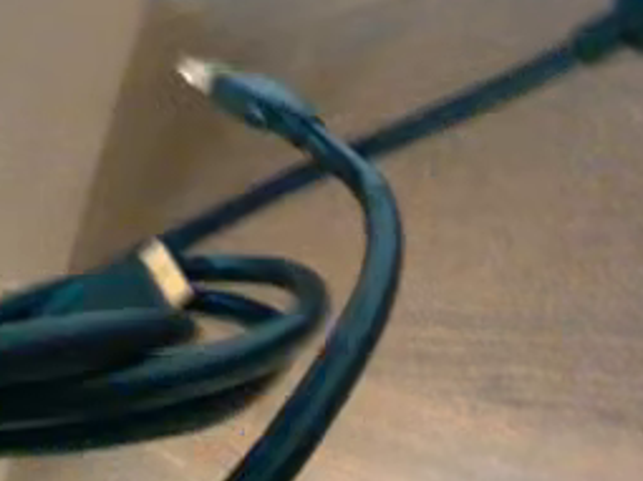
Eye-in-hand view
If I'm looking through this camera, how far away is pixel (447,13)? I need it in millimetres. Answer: roughly 558 mm
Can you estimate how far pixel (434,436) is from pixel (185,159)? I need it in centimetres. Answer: roughly 44 cm
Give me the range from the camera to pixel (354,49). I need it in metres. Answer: roughly 0.63 m
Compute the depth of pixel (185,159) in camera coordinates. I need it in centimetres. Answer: roughly 80 cm
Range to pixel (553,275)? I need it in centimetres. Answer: roughly 43 cm
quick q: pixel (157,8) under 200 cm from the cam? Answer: yes
